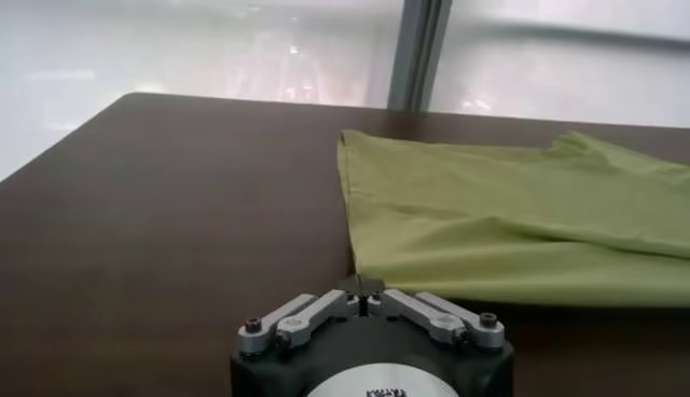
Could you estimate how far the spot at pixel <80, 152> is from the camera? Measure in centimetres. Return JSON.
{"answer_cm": 43.2}
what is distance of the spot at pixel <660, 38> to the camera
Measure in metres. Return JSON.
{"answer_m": 0.811}
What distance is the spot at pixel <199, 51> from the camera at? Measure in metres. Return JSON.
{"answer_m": 0.728}
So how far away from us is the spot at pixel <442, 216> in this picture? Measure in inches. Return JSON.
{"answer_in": 14.7}
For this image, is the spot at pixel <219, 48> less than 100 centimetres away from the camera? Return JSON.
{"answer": true}
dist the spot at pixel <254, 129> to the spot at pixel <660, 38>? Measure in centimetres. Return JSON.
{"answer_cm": 94.4}
